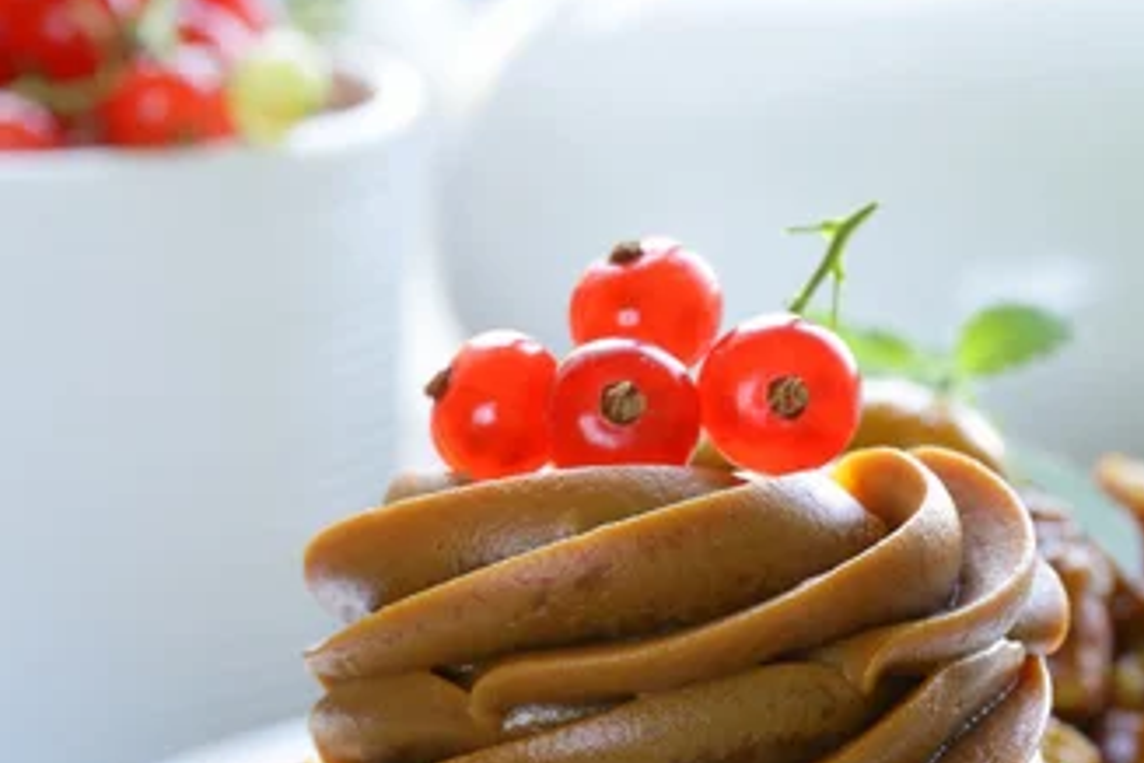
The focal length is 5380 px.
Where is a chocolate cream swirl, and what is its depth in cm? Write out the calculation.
Location: (694, 680)
Edge pixels: (323, 680), (1044, 680)
Span in the image = 1044 - 323 = 721 px
Actual span ~ 4.4 cm
Distance from the camera = focal length * actual span / span in the image = 5380 * 4.4 / 721 = 32.8 cm
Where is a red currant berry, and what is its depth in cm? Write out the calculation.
Location: (781, 397)
Edge pixels: (701, 372), (858, 418)
Span in the image = sqrt((858 - 701)**2 + (418 - 372)**2) = 164 px
Actual span ~ 1.0 cm
Distance from the camera = focal length * actual span / span in the image = 5380 * 1.0 / 164 = 32.8 cm
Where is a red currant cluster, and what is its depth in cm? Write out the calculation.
Location: (648, 379)
Edge pixels: (432, 393), (858, 372)
Span in the image = sqrt((858 - 432)**2 + (393 - 372)**2) = 427 px
Actual span ~ 2.7 cm
Distance from the camera = focal length * actual span / span in the image = 5380 * 2.7 / 427 = 34.0 cm
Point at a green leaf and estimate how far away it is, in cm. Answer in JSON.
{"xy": [1086, 505], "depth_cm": 39.5}
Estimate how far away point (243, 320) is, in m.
0.442
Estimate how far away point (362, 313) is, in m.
0.454
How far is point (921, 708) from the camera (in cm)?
32.9
